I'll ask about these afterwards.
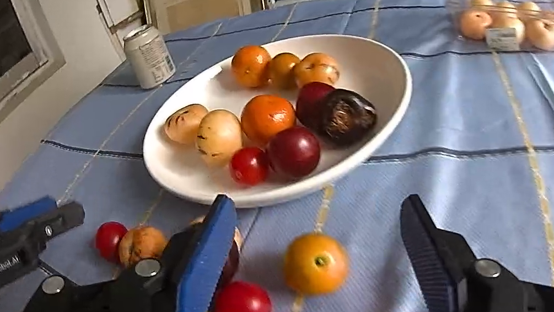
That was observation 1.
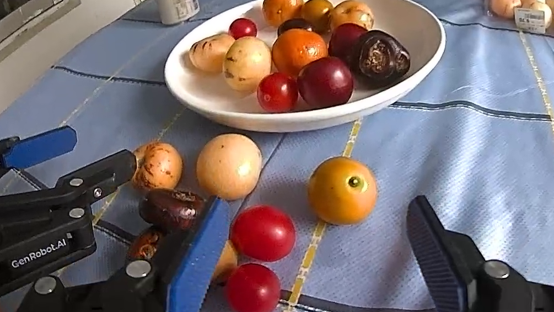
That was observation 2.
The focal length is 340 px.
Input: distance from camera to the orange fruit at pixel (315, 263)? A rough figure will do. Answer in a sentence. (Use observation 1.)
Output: The orange fruit at pixel (315, 263) sits about 0.17 meters away.
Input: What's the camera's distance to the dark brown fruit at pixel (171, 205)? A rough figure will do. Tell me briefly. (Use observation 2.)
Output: About 0.17 meters.
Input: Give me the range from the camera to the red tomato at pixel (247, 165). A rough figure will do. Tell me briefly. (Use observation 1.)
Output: Approximately 0.24 meters.
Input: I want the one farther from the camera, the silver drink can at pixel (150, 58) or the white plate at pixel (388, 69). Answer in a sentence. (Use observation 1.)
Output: I think the silver drink can.
